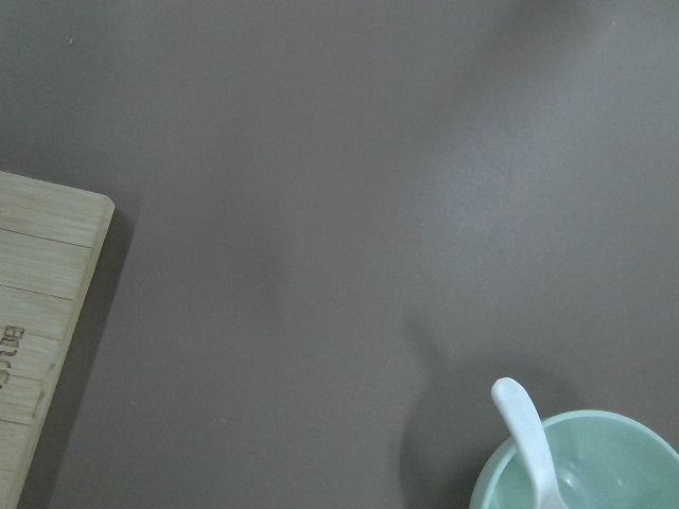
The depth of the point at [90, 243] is 11 inches.
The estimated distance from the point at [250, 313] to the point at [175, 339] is 2 inches.
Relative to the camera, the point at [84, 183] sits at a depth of 12 inches.
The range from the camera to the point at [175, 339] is 11 inches.
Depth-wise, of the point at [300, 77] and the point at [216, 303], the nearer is the point at [216, 303].
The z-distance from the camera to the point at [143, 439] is 11 inches.
